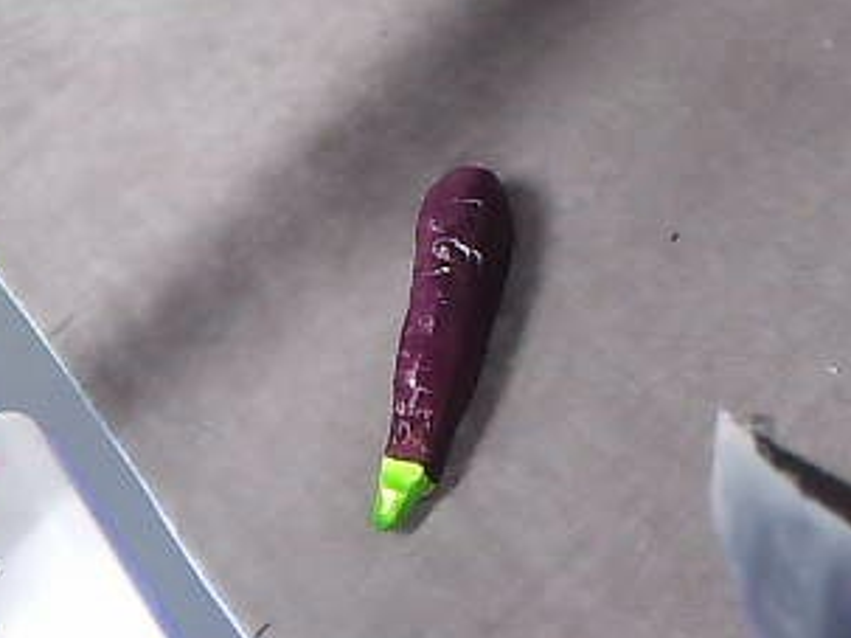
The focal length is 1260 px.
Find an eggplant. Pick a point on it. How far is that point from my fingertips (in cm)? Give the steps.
Where the fingertips would meet: at (296, 459), depth ≈ 13.4 cm
Eggplant: at (459, 234), depth ≈ 55.9 cm
Ahead = object depth − fingertip depth = 55.9 − 13.4 = 42.5 cm
Right of the fingertips ≈ 7.1 cm
Down from the fingertips ≈ -1.7 cm
Total distance = √(ahead² + right² + down²) = √(42.5² + 7.1² + (-1.7)²) = 43.1 cm
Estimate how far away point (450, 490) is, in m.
0.54
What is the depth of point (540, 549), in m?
0.51
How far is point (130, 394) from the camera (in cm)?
64.5
